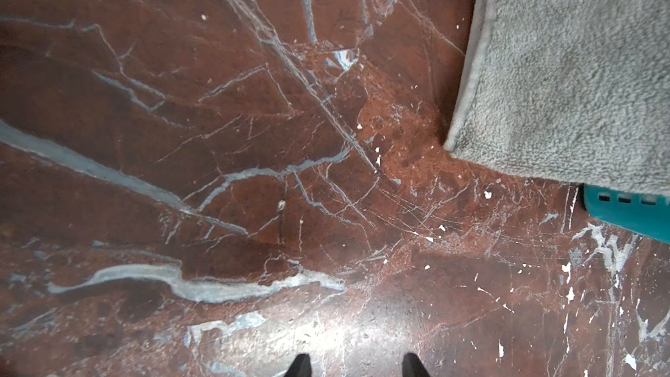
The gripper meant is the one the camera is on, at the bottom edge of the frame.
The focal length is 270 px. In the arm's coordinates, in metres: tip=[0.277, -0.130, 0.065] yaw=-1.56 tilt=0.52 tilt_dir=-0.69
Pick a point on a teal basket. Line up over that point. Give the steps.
Teal basket: at (634, 210)
Spot straight below the gripper: (318, 308)
Gap right in the picture: about 0.215 m
Gap up in the picture: about 0.048 m
Picture right, in the arm's axes = (cos(yaw), sin(yaw)) = (cos(-1.56), sin(-1.56)) = (0.011, -1.000)
Picture up, in the arm's axes = (-sin(yaw), cos(yaw)) = (1.000, 0.011)
Move = gap right * picture right + gap up * picture up = 0.215 * (0.011, -1.000) + 0.048 * (1.000, 0.011) = (0.050, -0.214) m
New position = tip + move = (0.277, -0.130) + (0.050, -0.214) = (0.327, -0.344) m
Distance to move = sqrt(0.050^2 + (-0.214)^2) = 0.220 m
Lined up already (within 0.02 m)? 0.220 >= 0.02, so no
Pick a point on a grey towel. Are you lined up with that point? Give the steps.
Grey towel: at (598, 92)
Spot straight below the gripper: (318, 308)
Gap right in the picture: about 0.136 m
Gap up in the picture: about 0.108 m
Picture right, in the arm's axes = (cos(yaw), sin(yaw)) = (cos(-1.56), sin(-1.56)) = (0.011, -1.000)
Picture up, in the arm's axes = (-sin(yaw), cos(yaw)) = (1.000, 0.011)
Move = gap right * picture right + gap up * picture up = 0.136 * (0.011, -1.000) + 0.108 * (1.000, 0.011) = (0.109, -0.135) m
New position = tip + move = (0.277, -0.130) + (0.109, -0.135) = (0.386, -0.265) m
Distance to move = sqrt(0.109^2 + (-0.135)^2) = 0.174 m
Lined up (within 0.02 m)? 0.174 >= 0.02, so no
